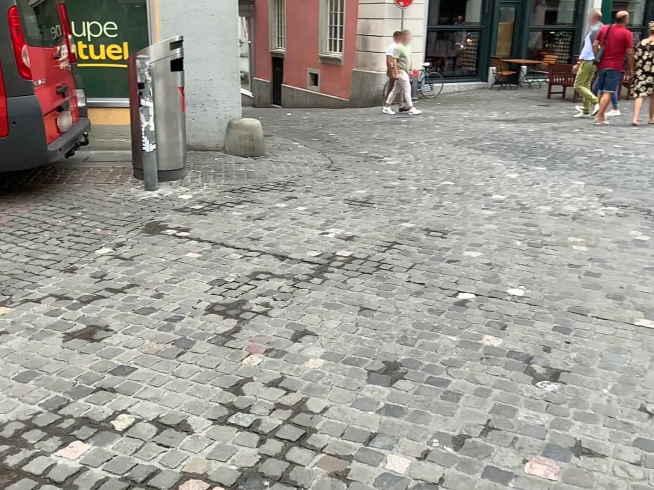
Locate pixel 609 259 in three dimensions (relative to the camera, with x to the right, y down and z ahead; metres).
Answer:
(1.75, 0.09, 4.51)

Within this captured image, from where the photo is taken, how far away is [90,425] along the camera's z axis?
2642 mm

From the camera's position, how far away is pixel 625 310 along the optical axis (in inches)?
147

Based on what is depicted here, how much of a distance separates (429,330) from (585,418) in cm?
94

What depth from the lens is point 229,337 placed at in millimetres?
3403

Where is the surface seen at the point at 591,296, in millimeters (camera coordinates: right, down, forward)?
(1427, 280, 3909)

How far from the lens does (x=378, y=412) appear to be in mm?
2748

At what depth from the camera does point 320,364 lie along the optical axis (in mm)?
3132

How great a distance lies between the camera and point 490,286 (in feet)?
13.3

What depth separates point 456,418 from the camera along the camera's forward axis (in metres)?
2.70

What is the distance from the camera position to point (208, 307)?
12.4ft

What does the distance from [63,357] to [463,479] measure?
1.84 metres

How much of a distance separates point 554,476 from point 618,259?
8.21 feet

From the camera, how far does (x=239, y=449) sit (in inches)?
98.4

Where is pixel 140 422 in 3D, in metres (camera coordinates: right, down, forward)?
(-0.69, 0.66, 2.67)
